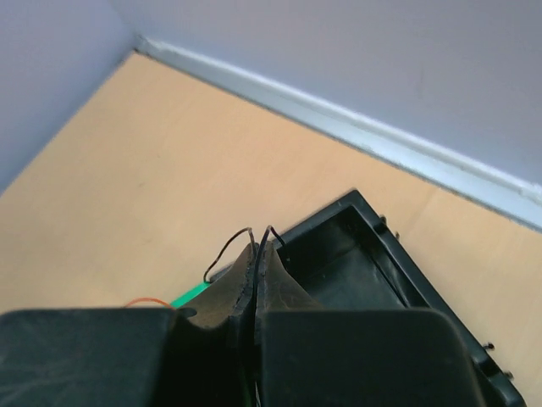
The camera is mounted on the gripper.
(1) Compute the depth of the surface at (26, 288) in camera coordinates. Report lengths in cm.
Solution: Its depth is about 38.9 centimeters.
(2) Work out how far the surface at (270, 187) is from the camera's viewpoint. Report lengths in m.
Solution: 0.336 meters or so.
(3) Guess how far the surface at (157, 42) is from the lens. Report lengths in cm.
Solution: Roughly 53.1 centimeters from the viewpoint.
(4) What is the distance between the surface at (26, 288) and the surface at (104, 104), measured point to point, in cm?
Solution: About 27.1 centimeters.
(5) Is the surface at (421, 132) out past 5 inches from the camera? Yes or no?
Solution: Yes.
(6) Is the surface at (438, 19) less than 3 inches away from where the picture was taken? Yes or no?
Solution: No.
